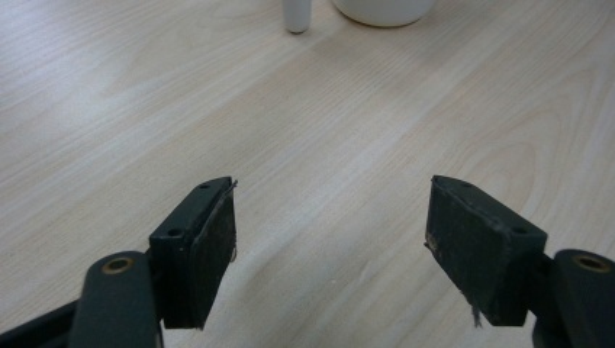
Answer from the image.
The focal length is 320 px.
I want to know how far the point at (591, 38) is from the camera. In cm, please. Roughly 19.7 cm from the viewpoint.
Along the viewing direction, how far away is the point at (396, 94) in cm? I'd say 17.3 cm.
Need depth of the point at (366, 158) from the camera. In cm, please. 15.2 cm from the camera.
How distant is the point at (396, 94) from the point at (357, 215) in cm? Straight line: 7.6 cm.
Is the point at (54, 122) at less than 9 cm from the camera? no
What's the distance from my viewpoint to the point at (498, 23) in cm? Approximately 20.6 cm.
